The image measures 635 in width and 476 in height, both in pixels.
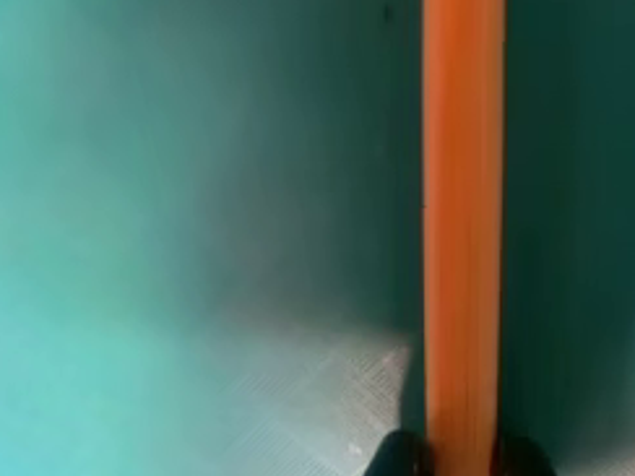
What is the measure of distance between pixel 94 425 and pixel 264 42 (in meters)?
0.055

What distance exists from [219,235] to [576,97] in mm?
43

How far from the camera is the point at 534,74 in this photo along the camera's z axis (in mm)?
76

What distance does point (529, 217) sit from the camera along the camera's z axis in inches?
3.19

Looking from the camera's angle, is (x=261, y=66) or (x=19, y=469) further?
(x=19, y=469)

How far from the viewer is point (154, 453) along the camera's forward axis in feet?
0.370

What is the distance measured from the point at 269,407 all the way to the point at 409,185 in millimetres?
35

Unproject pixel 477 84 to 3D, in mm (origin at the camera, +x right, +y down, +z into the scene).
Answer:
(15, -14, 76)

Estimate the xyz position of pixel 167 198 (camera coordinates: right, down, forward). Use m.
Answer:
(-0.016, -0.005, 0.098)

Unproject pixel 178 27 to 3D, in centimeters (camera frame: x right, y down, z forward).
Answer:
(-1.4, -2.2, 8.9)

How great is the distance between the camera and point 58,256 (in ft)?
0.345

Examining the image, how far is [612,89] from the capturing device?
7.5 centimetres

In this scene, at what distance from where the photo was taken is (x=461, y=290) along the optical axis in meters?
0.083

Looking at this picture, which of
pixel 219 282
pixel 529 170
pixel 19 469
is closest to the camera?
pixel 529 170

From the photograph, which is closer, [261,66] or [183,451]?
[261,66]

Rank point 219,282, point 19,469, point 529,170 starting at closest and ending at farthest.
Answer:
point 529,170, point 219,282, point 19,469

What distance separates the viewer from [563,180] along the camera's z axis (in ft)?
0.259

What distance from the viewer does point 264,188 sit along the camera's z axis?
93 millimetres

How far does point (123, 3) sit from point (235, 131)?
0.017 m

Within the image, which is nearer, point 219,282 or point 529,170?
point 529,170

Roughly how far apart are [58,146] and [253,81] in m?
0.025

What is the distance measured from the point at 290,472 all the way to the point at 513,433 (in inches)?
1.15

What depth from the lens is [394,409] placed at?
3.90 inches
